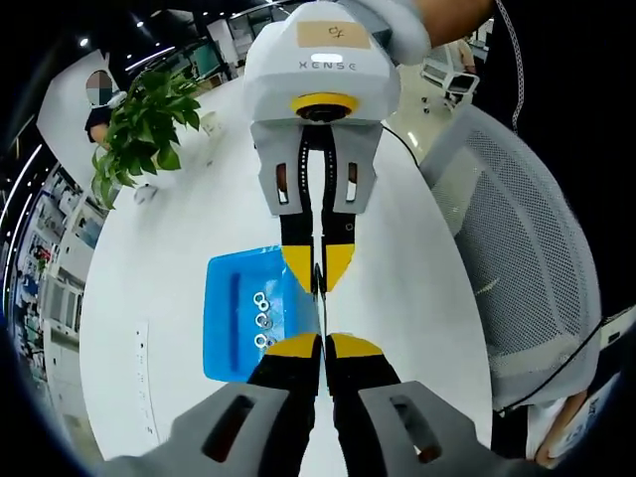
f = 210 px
### The spot at (x=438, y=176) is how far from the camera? Report lengths in cm. No need to be exact. Number only.
33

### The spot at (x=432, y=341) is how far from the camera? Report lengths in cm. No need to be exact. Number only.
22

### The spot at (x=314, y=233) is how far from the camera? Report lengths in cm. No need to be exact. Number only.
32

### The spot at (x=343, y=280) is how far from the camera? Report lengths in cm. No need to be exact. Number only.
28

### The spot at (x=204, y=229) is how far from the camera? Report lengths in cm. No need to be exact. Number only.
38

### The spot at (x=224, y=123) is how far from the camera? Report lengths in cm. No need to be exact. Number only.
63

### How far back from the lens is the spot at (x=398, y=139)? Report lengths in cm. No need to be exact. Number only.
41

